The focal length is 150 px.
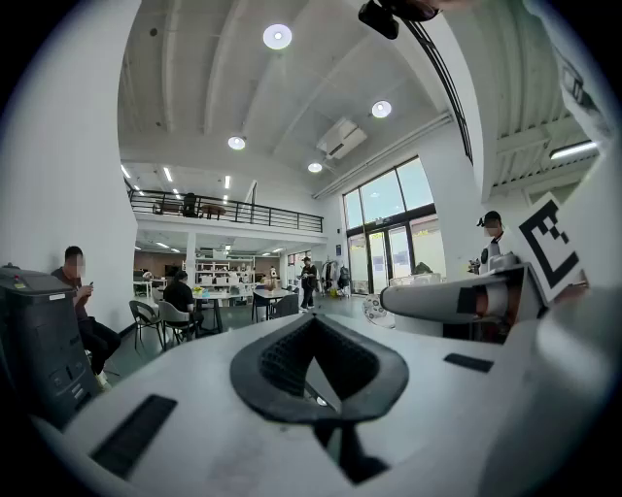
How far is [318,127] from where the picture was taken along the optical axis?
4.090 m

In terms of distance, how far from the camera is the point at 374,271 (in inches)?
187.73

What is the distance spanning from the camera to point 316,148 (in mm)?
4927

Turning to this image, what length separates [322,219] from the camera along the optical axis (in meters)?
6.703

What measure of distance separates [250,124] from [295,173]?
2.705 metres

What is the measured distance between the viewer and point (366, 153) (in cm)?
428.5

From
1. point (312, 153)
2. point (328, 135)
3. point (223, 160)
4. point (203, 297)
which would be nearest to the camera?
point (203, 297)

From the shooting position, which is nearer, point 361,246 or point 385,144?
point 385,144

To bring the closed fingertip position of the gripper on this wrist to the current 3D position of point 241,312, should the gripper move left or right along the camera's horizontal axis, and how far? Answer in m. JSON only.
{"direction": "left", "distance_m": 1.833}

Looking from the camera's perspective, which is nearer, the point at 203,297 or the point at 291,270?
the point at 203,297

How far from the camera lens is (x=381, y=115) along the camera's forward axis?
286.4 cm

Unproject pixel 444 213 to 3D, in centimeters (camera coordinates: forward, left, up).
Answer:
(274.6, -318.8, 76.2)

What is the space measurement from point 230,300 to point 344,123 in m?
6.149

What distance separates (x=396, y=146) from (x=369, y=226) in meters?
2.733

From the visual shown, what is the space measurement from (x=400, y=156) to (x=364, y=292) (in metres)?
4.634

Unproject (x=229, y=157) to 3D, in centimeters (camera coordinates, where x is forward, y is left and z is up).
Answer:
(449.4, 294.5, 318.6)

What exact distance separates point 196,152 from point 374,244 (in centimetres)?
696.0

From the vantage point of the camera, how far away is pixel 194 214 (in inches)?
150.00

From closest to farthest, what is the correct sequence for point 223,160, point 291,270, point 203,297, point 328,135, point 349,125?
point 203,297 → point 349,125 → point 328,135 → point 223,160 → point 291,270

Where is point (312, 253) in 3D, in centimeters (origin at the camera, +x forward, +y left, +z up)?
(715.0, -8.1, -43.6)

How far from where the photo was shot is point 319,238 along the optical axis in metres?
6.251

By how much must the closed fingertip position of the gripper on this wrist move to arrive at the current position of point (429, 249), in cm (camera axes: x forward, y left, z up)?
(326.8, -321.8, -8.4)

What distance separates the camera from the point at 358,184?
5.302m

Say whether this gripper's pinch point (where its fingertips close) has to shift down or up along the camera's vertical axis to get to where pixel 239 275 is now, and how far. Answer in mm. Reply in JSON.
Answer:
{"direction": "down", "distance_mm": 948}

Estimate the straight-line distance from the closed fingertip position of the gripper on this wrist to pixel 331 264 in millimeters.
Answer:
5490

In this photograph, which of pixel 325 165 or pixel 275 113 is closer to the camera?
pixel 275 113

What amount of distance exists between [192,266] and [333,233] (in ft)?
16.726
